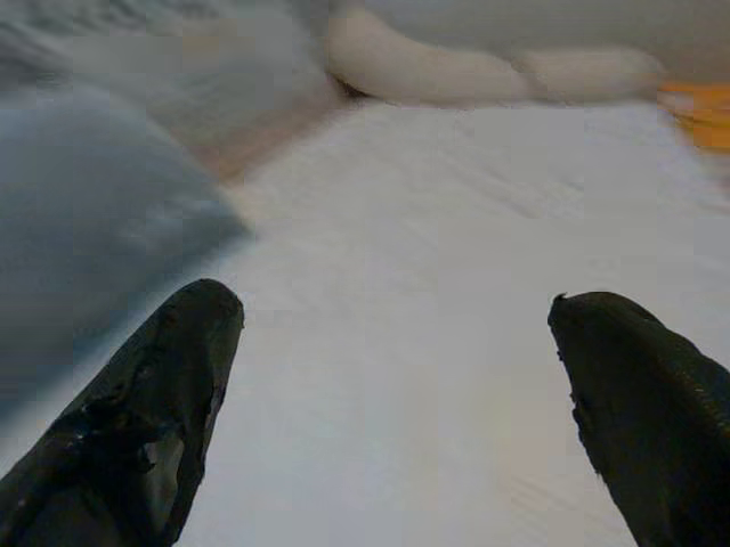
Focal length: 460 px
I want to know how far the grey pillow at (80, 205) is from the camera.
416 millimeters
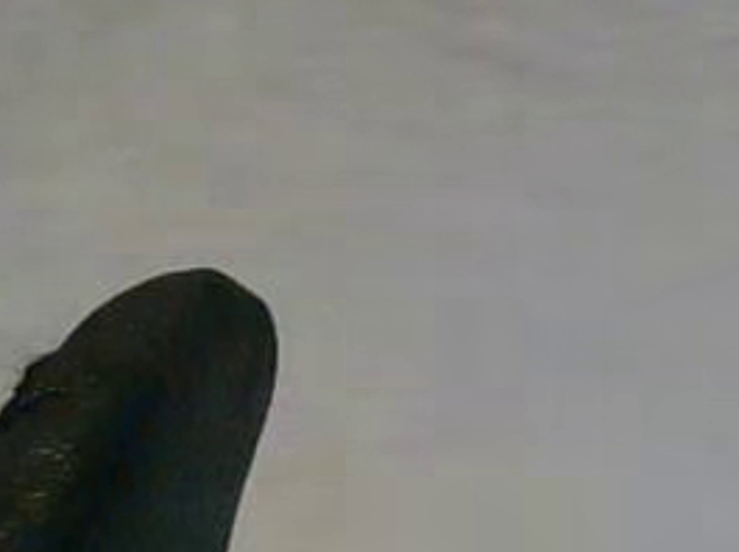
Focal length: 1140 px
I want to know how far the white sheet at (553, 227) is from the camera.
574 millimeters
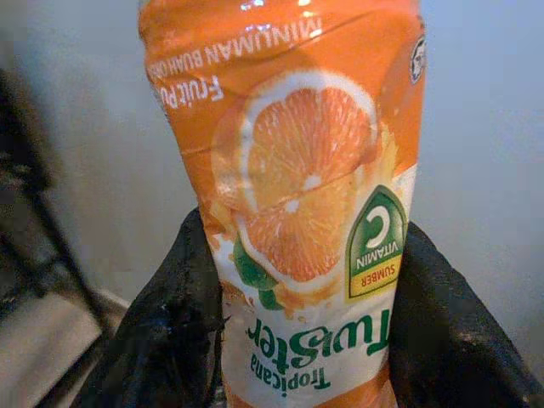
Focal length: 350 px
I want to know how far the orange juice bottle at (297, 169) is from the camera.
58 millimeters
